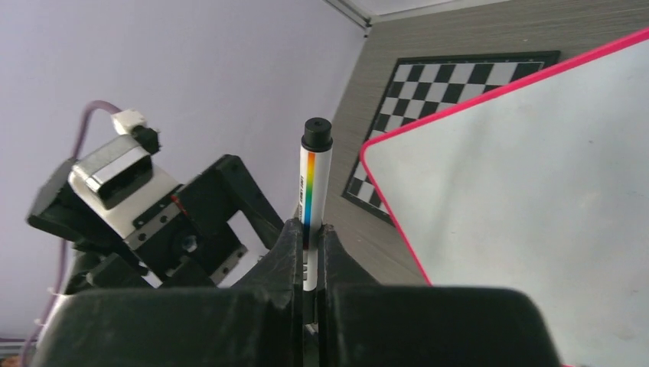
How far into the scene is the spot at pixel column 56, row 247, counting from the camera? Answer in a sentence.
The spot at pixel column 56, row 247 appears at a camera distance of 28.2 inches.
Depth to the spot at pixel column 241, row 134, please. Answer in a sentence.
The range from the camera to the spot at pixel column 241, row 134 is 33.2 inches.
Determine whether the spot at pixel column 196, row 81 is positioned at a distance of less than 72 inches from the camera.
Yes.
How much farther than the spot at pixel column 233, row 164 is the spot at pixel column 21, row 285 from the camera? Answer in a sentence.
The camera's distance to the spot at pixel column 21, row 285 is greater than its distance to the spot at pixel column 233, row 164 by 16.8 inches.
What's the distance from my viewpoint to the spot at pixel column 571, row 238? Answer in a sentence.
The distance from the camera to the spot at pixel column 571, row 238 is 10.6 inches.
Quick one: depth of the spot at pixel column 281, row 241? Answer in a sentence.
The spot at pixel column 281, row 241 has a depth from the camera of 4.4 inches.
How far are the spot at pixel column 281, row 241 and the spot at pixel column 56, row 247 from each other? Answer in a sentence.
The distance separating the spot at pixel column 281, row 241 and the spot at pixel column 56, row 247 is roughly 32.9 inches.
